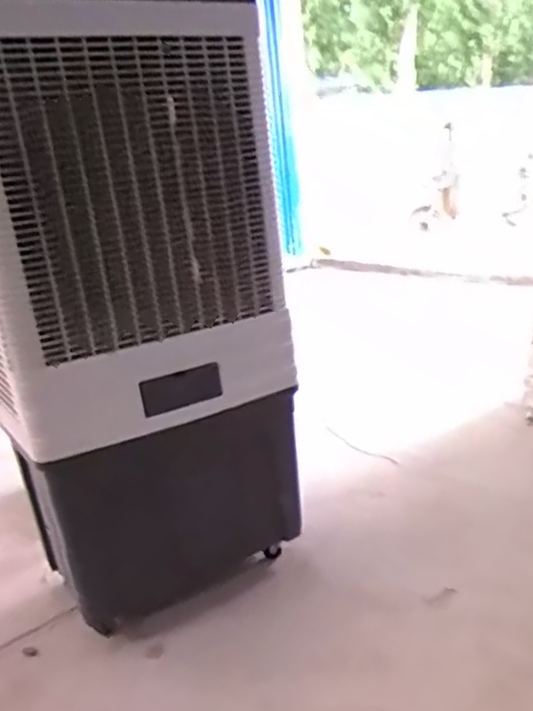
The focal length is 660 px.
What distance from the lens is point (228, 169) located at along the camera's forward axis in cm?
125.2

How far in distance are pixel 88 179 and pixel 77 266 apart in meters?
0.143

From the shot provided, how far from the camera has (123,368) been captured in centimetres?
119.6

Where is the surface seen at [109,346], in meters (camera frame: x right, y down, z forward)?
(-0.282, -0.014, 1.183)

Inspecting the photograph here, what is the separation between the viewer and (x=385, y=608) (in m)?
1.331

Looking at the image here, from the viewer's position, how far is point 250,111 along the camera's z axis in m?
1.272

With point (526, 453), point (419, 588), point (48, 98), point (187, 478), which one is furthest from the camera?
point (526, 453)

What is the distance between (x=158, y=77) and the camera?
117.8 cm

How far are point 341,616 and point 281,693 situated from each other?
0.664 ft

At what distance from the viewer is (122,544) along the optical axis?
1.176m

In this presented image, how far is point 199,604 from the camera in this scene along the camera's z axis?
4.479ft

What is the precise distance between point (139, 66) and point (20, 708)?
1108 millimetres

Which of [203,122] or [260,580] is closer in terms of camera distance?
[203,122]

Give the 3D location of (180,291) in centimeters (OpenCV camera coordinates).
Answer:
(-16.0, -11.7, 123.2)

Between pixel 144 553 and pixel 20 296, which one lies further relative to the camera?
pixel 144 553

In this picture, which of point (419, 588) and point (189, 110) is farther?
point (419, 588)

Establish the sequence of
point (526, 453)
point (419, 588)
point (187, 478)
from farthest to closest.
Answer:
point (526, 453)
point (419, 588)
point (187, 478)

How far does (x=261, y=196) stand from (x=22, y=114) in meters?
0.442

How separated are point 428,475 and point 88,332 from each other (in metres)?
1.139

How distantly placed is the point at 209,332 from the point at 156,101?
0.413 m

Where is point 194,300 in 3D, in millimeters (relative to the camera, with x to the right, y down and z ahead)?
(-137, -102, 1250)

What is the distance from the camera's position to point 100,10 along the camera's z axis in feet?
4.024

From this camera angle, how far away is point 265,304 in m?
1.333
